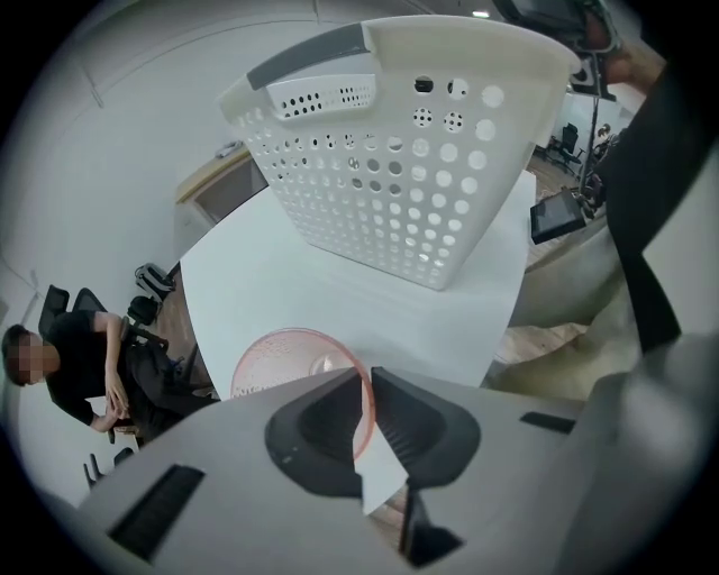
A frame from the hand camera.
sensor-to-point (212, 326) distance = 23.3 cm
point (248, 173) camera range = 164.2 cm
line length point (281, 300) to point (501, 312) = 32.8 cm
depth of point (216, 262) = 29.9 cm
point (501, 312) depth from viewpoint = 20.3 cm
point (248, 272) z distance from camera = 27.4 cm
